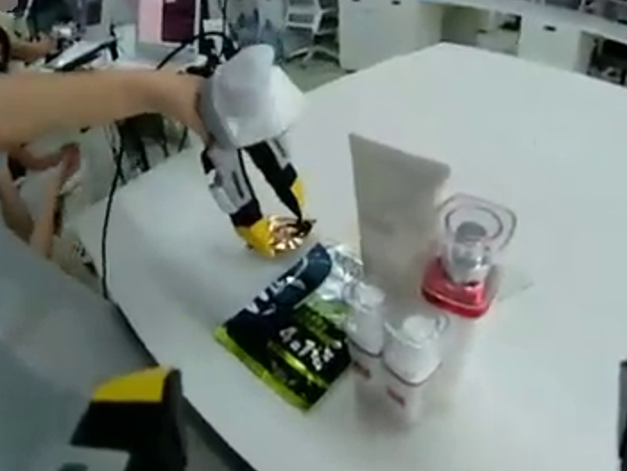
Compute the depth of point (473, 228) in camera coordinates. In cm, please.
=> ~16.3 centimeters
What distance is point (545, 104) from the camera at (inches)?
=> ~25.0 inches
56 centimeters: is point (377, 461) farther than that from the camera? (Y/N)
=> N
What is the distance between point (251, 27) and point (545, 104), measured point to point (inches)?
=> ~136.3 inches
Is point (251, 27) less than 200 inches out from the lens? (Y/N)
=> Y
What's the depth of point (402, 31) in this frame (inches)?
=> ~96.4 inches
